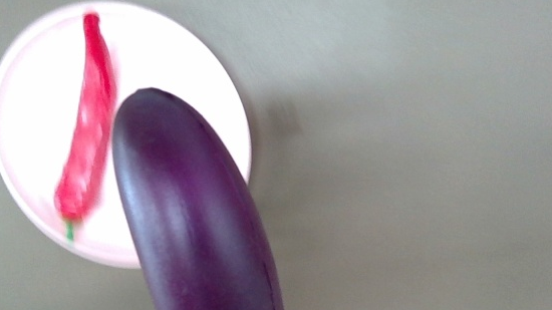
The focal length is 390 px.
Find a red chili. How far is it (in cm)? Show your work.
Pixel: (83, 136)
Edge pixels: (72, 224), (103, 38)
Apparent size = sqrt((103 - 72)^2 + (224 - 38)^2) = 189 px
Actual size ≈ 15.0 cm
Depth = focal length * actual size / apparent size = 390 * 15.0 / 189 = 31.0 cm
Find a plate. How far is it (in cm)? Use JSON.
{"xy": [28, 85], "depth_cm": 29.3}
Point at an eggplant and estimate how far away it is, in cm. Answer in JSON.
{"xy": [200, 268], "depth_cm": 9.5}
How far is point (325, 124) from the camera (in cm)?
31.3
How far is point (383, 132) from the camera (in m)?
0.314
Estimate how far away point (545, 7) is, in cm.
28.3
